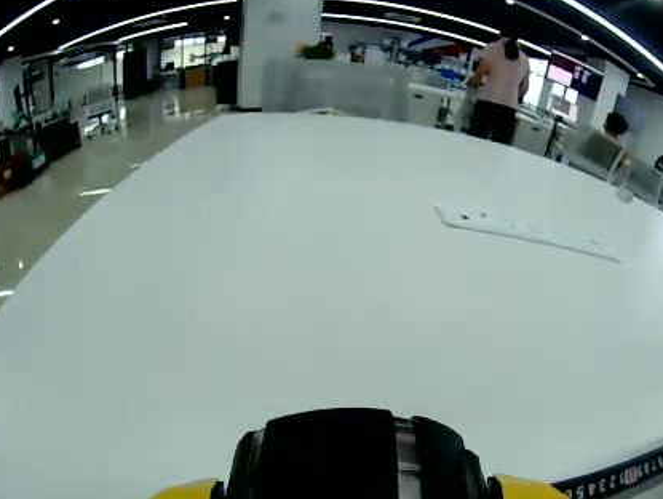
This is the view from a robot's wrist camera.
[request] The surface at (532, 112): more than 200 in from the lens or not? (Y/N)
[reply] N.
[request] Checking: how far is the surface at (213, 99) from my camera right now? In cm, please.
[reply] Around 514.9 cm.
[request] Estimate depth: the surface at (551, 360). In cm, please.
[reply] Around 20.5 cm.
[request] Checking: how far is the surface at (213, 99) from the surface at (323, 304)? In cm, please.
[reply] Around 593.0 cm.
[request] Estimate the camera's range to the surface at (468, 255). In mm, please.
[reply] Around 317 mm.
